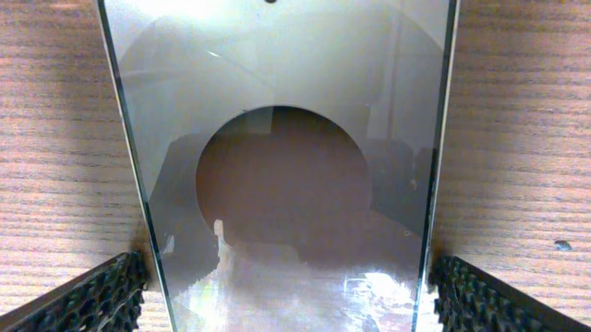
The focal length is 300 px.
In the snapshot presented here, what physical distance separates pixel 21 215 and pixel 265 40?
0.306 ft

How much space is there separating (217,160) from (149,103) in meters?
0.02

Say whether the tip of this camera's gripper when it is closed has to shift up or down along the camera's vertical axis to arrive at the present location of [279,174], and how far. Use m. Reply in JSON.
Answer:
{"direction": "up", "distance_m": 0.031}

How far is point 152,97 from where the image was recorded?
0.07 meters

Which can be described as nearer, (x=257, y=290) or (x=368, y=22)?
(x=368, y=22)

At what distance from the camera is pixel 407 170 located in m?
0.08

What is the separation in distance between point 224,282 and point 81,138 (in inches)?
2.32

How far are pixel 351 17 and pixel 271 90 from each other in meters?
0.02

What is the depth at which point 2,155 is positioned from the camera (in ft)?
0.28

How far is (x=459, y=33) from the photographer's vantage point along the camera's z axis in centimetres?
7.4

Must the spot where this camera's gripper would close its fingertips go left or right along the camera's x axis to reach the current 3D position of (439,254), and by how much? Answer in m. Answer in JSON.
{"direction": "right", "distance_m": 0.045}

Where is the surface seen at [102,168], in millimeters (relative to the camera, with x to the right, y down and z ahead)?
(-57, 1, 87)

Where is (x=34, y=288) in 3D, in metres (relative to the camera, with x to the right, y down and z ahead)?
(-0.090, 0.042, 0.101)

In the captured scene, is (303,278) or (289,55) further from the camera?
(303,278)

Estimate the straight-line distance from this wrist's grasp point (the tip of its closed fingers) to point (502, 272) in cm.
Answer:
6.7

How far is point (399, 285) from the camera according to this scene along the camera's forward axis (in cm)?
9.1

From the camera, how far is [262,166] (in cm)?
8.0

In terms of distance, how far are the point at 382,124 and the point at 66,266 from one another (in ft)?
0.36

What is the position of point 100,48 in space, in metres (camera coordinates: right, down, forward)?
(-0.051, -0.030, 0.076)

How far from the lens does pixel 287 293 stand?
0.09 meters

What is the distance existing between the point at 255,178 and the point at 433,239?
0.06 metres

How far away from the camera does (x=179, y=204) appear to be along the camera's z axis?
84 mm

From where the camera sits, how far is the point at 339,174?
79mm

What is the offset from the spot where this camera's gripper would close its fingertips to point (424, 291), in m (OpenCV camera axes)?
(0.042, 0.007, 0.001)
